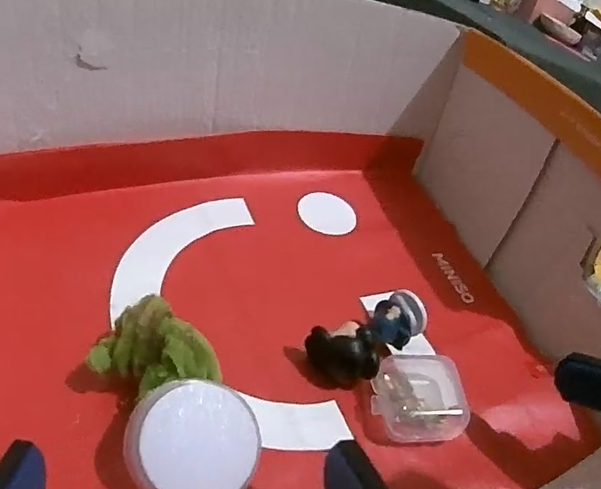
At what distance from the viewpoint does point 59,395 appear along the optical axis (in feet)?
0.466

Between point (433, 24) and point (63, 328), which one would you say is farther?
point (433, 24)

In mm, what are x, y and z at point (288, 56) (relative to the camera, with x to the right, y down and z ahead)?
(-2, -94, 227)

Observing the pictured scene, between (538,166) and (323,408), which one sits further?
(538,166)

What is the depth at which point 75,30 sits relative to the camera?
6.85 inches

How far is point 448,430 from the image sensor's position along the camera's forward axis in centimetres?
16.5

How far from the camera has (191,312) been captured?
0.609ft

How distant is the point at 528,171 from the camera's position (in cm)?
22.6

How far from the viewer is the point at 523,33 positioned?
3.015 feet

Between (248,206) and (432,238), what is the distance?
0.105m

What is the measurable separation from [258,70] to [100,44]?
0.077 meters

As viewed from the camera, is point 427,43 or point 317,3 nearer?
point 317,3

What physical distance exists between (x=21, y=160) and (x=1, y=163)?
0.033ft

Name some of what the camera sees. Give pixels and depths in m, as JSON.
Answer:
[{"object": "box", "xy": [184, 57], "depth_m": 0.206}]

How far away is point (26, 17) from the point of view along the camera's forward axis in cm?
15.9

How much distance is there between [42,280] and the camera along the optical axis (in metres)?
0.177

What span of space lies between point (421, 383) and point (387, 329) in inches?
1.03

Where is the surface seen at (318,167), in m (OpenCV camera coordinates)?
(0.011, -0.044, 0.276)
